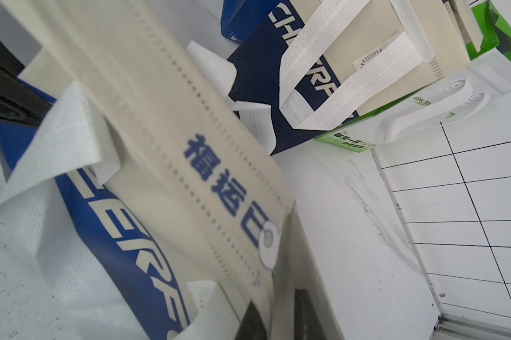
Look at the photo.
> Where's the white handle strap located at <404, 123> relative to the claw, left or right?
right
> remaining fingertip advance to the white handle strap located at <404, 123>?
0.280 metres
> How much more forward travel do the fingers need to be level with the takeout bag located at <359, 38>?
0.164 metres
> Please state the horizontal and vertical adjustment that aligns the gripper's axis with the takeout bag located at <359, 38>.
right 0.060 metres and up 0.071 metres
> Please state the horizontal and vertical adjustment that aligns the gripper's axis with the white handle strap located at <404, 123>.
right 0.164 metres and down 0.039 metres
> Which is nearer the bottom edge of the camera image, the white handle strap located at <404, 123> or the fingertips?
the fingertips
